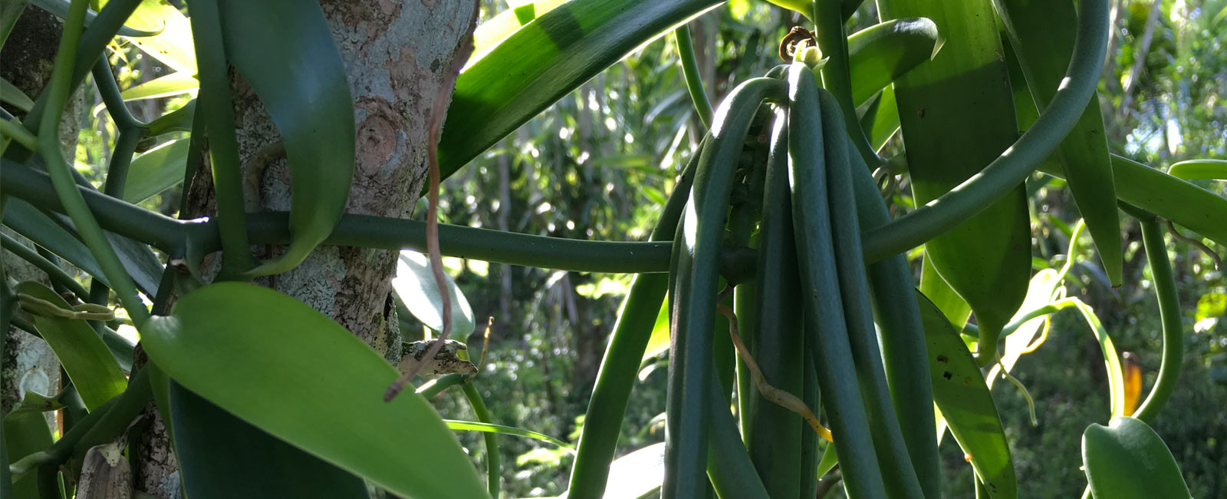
**Question:** Give me the depth of the thin brown root at pixel <766, 386>.
(A) 11 inches
(B) 22 inches
**Answer:** A

**Question:** Given the thick fleshy leaf at pixel <77, 349> and the thick green vine stem at pixel <1166, 317>, return the one closer to the camera.
(A) the thick green vine stem
(B) the thick fleshy leaf
**Answer:** B

**Question:** Let me know the depth of the sunlit leaf at pixel <429, 296>.
(A) 84 inches
(B) 18 inches
(C) 50 inches
(D) 30 inches
**Answer:** B

**Question:** Need depth of the point at <835, 238> from the camera.
(A) 11 inches
(B) 3 inches
(C) 6 inches
(D) 2 inches
**Answer:** A

**Question:** Distance from camera to the point at <813, 245>: does it exceed 20 inches?
(A) Yes
(B) No
**Answer:** B

**Question:** Report the depth value at the point at <696, 417>.
(A) 5 inches
(B) 7 inches
(C) 11 inches
**Answer:** C

**Question:** Depth estimate for the point at <366, 197>, please.
(A) 7 inches
(B) 12 inches
**Answer:** B

